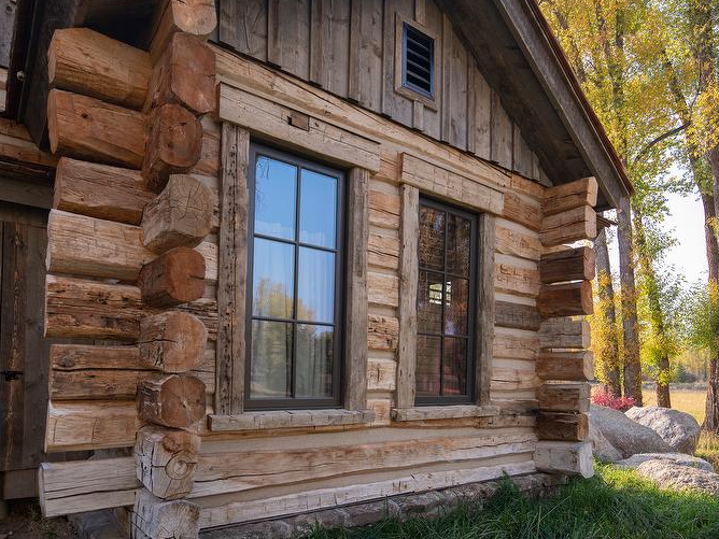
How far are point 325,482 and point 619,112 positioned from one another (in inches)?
494

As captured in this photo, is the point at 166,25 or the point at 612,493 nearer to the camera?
the point at 166,25

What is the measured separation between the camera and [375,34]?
4.85m

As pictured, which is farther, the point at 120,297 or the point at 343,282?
the point at 343,282

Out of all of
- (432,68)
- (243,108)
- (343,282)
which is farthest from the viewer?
(432,68)

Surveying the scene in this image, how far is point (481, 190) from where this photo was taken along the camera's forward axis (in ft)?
18.5

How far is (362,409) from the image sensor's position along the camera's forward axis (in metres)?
4.42

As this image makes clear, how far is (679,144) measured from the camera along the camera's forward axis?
16217 millimetres

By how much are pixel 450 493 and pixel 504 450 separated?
982 mm

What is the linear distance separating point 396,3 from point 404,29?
217 millimetres

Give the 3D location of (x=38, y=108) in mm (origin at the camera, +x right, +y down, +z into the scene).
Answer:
(-2128, -1069, 3869)

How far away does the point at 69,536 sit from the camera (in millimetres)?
3937

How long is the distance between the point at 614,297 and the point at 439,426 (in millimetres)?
10266

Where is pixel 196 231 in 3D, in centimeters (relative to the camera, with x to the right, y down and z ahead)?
(-80, -19, 290)

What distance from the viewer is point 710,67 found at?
1428 centimetres

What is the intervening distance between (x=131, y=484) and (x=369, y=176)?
273 cm

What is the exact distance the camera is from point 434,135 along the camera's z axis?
5281mm

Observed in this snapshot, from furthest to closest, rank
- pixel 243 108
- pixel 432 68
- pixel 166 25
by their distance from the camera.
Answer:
pixel 432 68, pixel 243 108, pixel 166 25

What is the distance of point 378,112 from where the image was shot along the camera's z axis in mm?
4790

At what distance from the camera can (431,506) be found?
190 inches

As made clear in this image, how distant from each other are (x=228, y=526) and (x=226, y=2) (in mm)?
3308

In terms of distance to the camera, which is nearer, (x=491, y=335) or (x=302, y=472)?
(x=302, y=472)

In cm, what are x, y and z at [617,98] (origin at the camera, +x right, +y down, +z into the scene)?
(603, -400, 1394)
